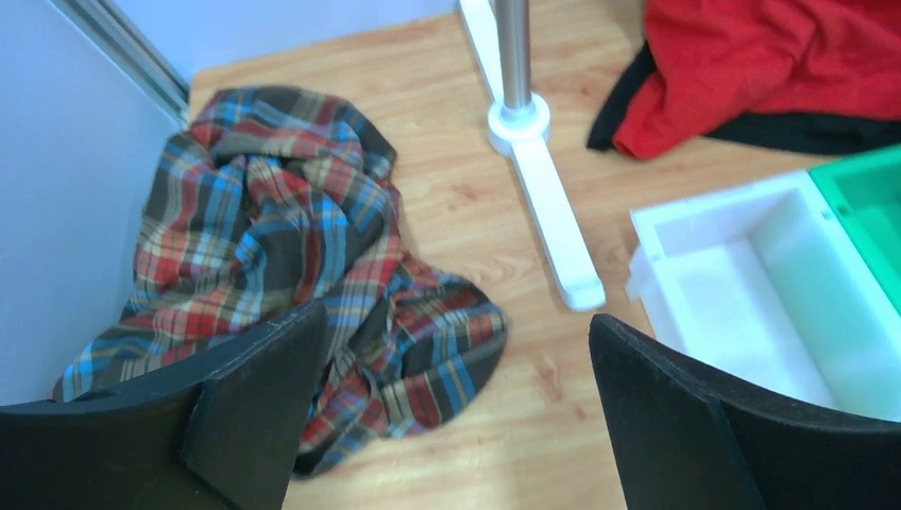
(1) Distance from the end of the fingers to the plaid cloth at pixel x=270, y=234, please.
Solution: 220 mm
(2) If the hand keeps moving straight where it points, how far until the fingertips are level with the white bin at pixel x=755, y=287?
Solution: 133 mm
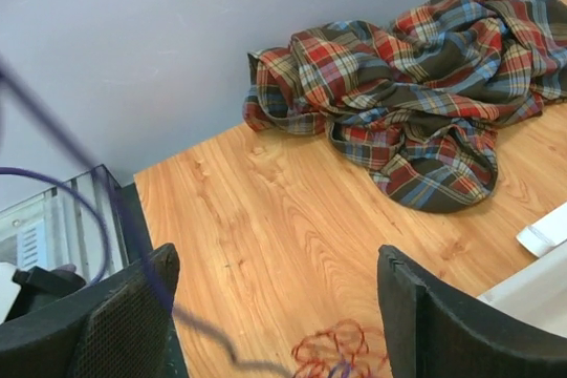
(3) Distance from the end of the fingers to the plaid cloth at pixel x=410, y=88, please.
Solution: 397 mm
